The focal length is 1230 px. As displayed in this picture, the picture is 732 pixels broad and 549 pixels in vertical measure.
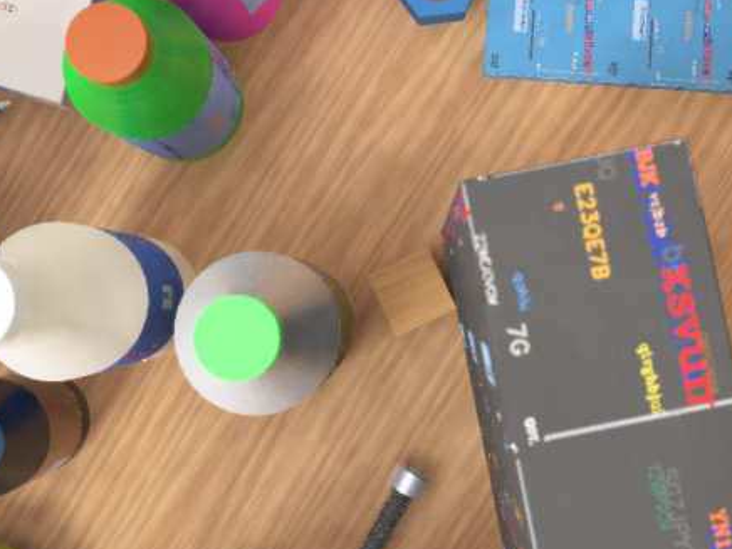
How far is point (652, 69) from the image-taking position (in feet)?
1.930

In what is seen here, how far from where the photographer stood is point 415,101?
0.607 metres

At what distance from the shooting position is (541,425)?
31.0 centimetres

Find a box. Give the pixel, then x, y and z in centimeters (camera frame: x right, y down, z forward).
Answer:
(611, 402), at (6.2, 3.2, 31.0)

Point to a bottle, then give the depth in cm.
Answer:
(151, 78), 48.0 cm

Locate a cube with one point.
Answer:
(412,292)

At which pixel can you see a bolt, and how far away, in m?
[392,512], 0.590 m

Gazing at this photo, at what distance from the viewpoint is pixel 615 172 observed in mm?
310

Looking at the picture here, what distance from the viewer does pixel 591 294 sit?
31.0 centimetres

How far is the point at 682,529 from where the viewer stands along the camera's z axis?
309 millimetres

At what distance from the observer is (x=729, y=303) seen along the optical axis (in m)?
0.599
